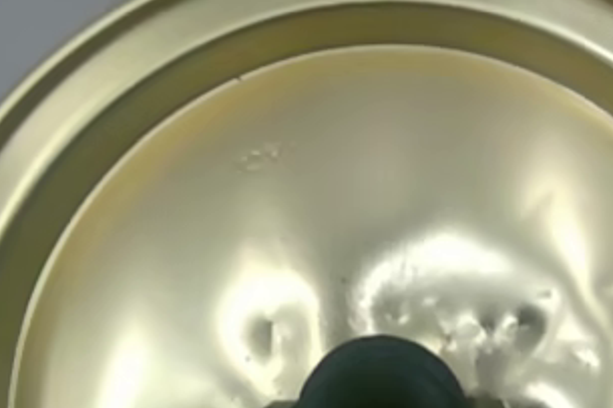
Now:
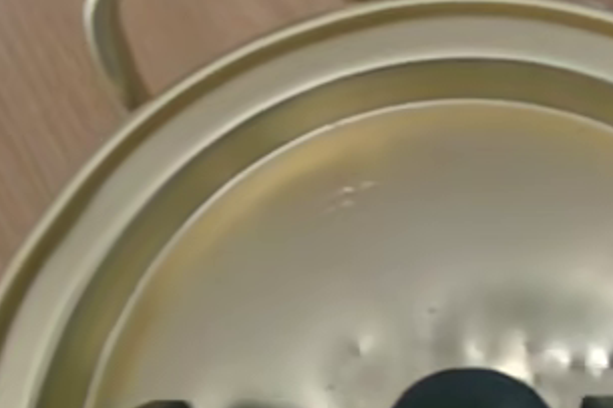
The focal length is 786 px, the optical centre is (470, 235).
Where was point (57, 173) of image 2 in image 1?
hidden
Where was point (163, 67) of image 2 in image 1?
hidden
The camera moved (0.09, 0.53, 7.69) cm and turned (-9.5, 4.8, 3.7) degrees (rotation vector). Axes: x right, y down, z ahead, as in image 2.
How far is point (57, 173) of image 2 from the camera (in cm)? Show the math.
Same point in image 1: hidden, so can't triangulate
Estimated depth: about 22.3 cm
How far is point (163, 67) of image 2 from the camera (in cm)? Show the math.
Same point in image 1: hidden, so can't triangulate
Estimated depth: about 23.3 cm
